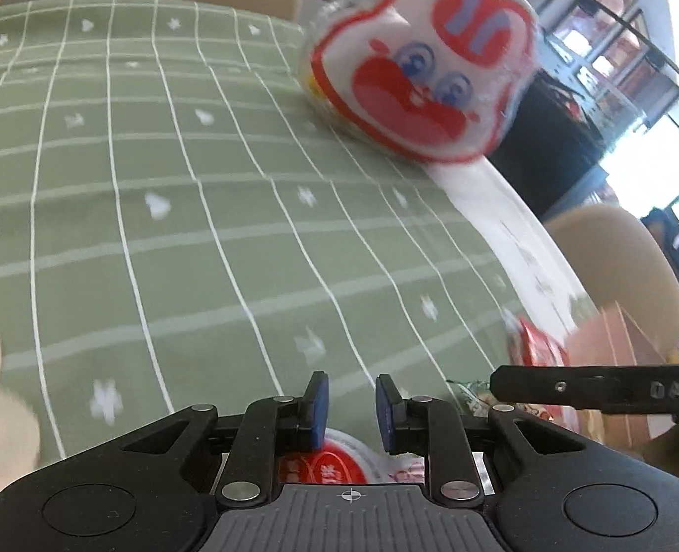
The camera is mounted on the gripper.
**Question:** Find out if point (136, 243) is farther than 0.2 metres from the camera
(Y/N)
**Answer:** N

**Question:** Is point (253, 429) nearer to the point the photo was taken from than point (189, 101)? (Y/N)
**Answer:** Y

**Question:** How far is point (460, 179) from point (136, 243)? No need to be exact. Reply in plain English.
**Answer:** Straight line: 0.35 metres.

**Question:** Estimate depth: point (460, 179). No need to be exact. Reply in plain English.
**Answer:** Maybe 0.40 metres.

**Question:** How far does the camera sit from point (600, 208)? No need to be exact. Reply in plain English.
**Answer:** That's 0.64 metres.

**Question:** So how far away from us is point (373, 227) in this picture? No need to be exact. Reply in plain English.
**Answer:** It's about 0.26 metres away.

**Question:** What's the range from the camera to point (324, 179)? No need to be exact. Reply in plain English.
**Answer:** About 0.27 metres from the camera.

